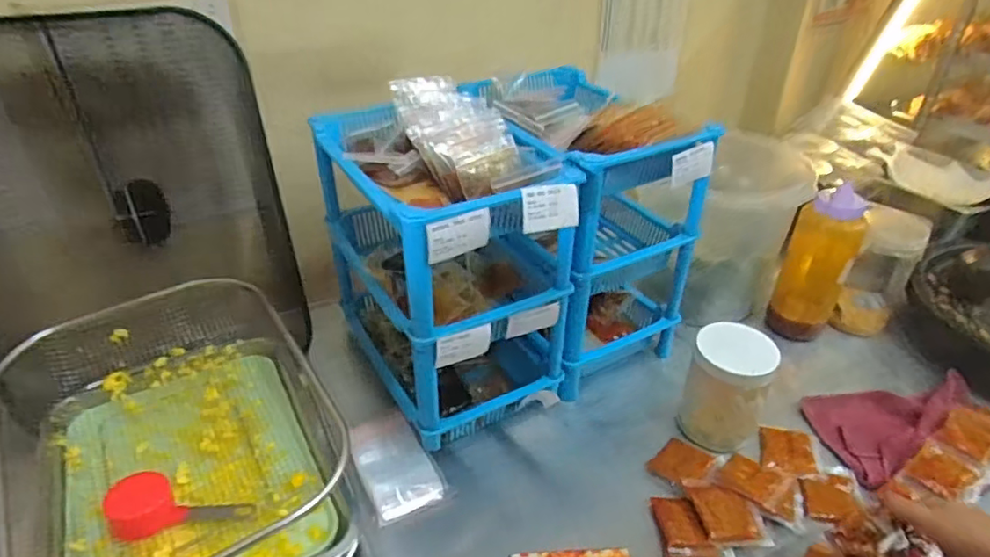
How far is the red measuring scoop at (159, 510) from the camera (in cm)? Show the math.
Endpoints: (110, 533), (254, 504)
Real size ≈ 13.9 cm
Size in the image = √((254 − 110)² + (533 − 504)²) = 147 px
Focal length ≈ 590 px
Distance from the camera = focal length × real size ÷ size in the image = 590 × 13.9 ÷ 147 = 55.8 cm
